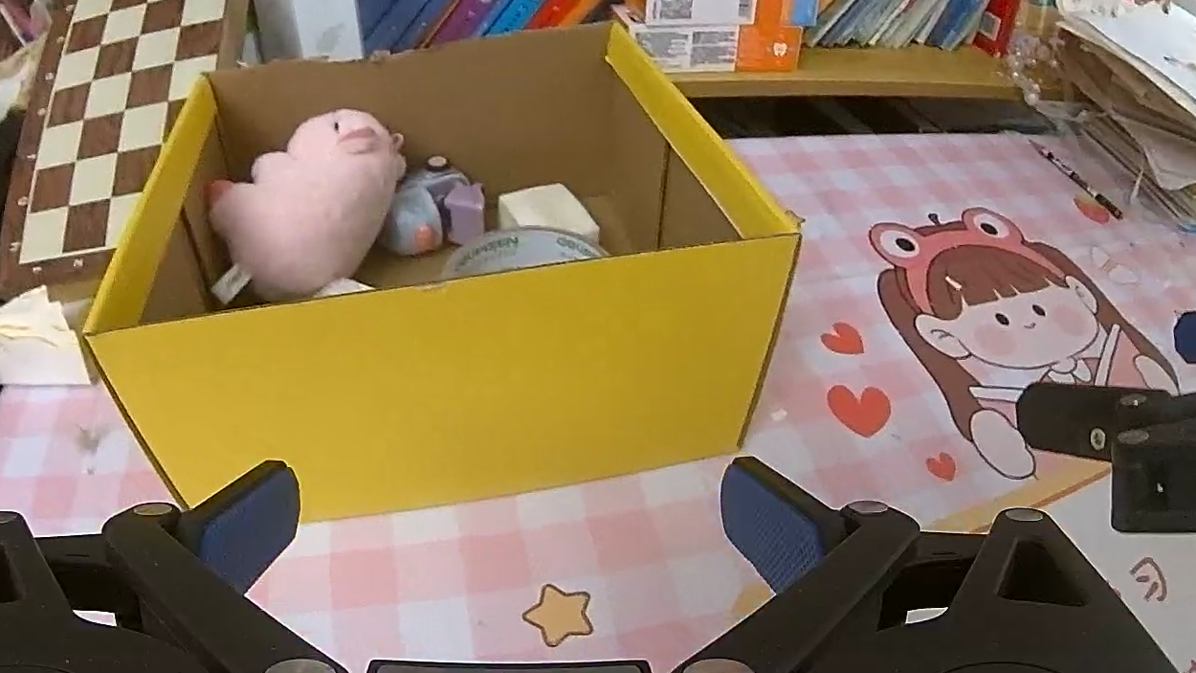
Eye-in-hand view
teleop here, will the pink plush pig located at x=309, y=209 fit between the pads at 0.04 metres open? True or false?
False
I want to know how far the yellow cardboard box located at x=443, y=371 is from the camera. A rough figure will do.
Around 0.23 metres
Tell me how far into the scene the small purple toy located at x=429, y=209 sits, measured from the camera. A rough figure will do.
Around 0.39 metres
